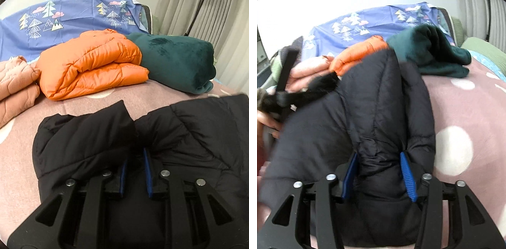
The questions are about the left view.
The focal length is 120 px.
Along the camera's viewing axis, the teal fleece at pixel [177, 61] is 199 mm out.
Of the surface at [60, 165] and the surface at [101, 54], the camera is closer to the surface at [60, 165].
The estimated depth of the pink dotted bedspread at pixel [99, 101] from the camera is 181 mm.
The surface at [80, 136] sits 76 mm from the camera.
Of the surface at [159, 34] and the surface at [67, 95], the one in front from the camera's view is the surface at [67, 95].
The camera sees the surface at [196, 75] at a depth of 189 mm.
From the viewpoint of this photo, the surface at [108, 50] is 186 mm away.
Going straight from the pink dotted bedspread at pixel [99, 101] to the teal fleece at pixel [177, 61] covers 176 mm.
